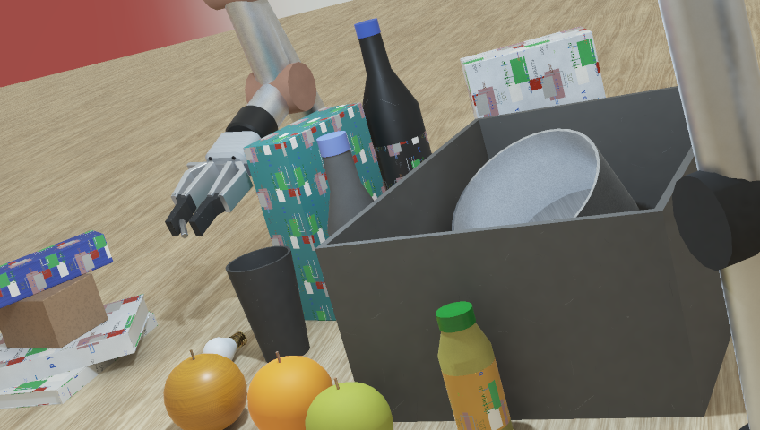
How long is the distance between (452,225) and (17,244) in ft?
4.159

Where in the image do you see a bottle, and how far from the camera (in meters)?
(470, 371), 0.855 meters

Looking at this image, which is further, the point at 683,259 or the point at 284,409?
the point at 284,409

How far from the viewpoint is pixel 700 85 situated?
64.0 cm

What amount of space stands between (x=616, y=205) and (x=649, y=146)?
166 mm

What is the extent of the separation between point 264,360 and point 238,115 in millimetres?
330

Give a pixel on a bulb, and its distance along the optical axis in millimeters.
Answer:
[226, 345], 1193 millimeters

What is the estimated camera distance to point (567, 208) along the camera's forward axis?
3.850 ft

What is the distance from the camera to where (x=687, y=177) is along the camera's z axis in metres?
0.662

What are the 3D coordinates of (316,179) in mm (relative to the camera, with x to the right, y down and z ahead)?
(-72, -40, 1237)

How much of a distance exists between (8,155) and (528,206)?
103.35 inches

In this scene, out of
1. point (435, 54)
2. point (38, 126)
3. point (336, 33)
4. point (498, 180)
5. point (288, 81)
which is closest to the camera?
point (498, 180)

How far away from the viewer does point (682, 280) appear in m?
0.824

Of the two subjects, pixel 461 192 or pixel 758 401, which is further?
pixel 461 192

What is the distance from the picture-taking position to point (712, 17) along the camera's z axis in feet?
2.053

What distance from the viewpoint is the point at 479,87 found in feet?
4.566

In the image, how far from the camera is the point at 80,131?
3.549 metres

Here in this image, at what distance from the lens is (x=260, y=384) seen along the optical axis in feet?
3.151

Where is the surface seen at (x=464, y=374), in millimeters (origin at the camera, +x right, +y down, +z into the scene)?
(66, 125, 856)
